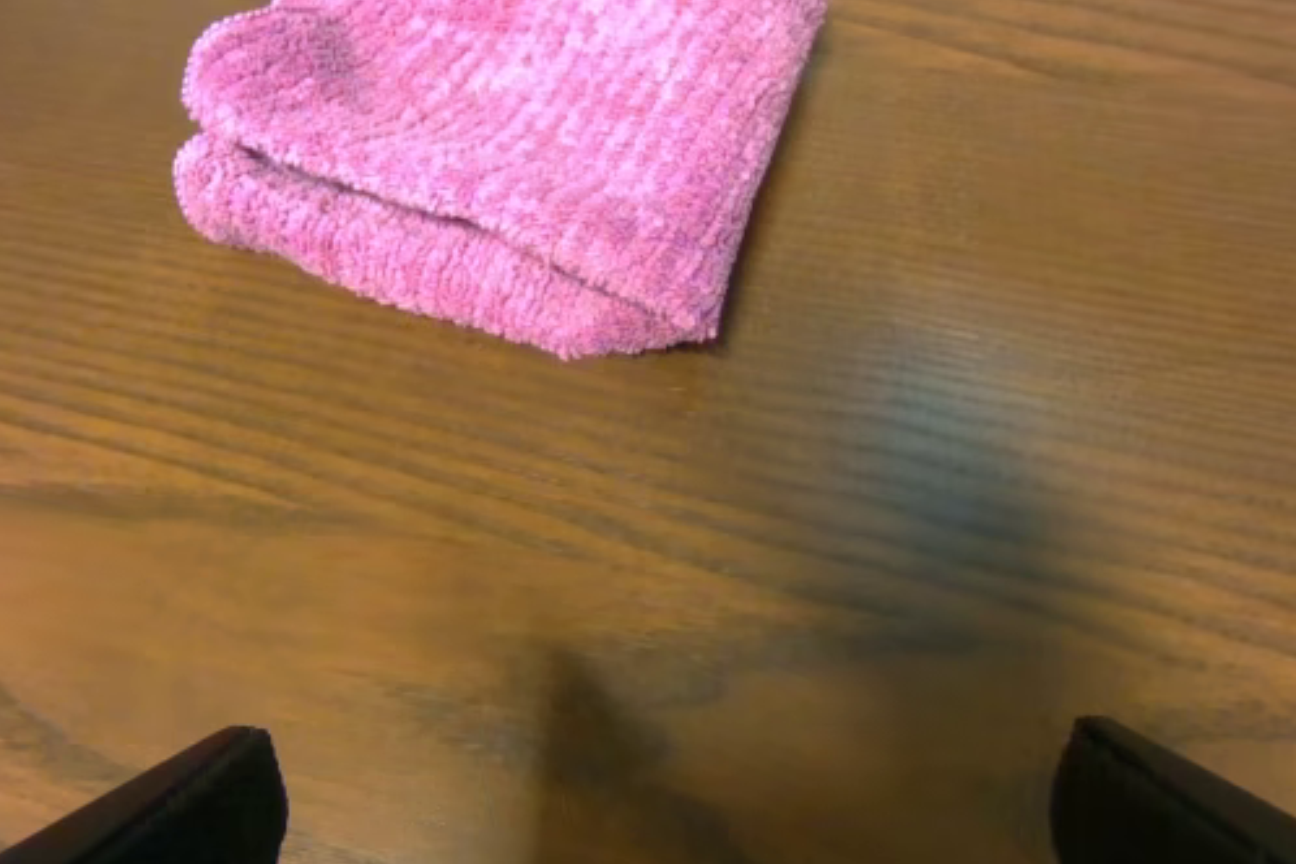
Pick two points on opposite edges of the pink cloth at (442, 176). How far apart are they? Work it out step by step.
Actual size ≈ 15.2 cm
Endpoints: (175, 176), (761, 176)
Apparent size = 761 − 175 = 586 px
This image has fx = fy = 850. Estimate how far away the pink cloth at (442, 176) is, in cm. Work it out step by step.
Depth = focal length × actual size / apparent size = 850 × 15.2 / 586 = 22.0 cm
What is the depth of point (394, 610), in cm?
18.8
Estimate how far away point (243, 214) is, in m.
0.217
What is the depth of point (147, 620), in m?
0.190
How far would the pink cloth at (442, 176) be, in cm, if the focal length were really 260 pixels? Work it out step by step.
Depth = focal length × actual size / apparent size = 260 × 15.2 / 586 = 6.7 cm
